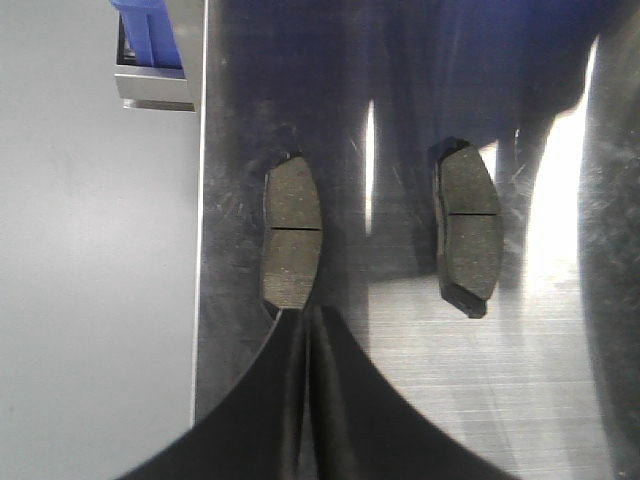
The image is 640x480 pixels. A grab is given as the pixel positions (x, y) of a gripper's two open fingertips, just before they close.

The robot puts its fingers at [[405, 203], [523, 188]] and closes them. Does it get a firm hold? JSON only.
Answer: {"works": true}

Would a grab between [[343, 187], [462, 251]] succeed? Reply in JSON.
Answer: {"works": false, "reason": "finger_hits_object"}

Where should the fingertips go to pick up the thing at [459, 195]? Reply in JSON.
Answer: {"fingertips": [[424, 217], [513, 224]]}

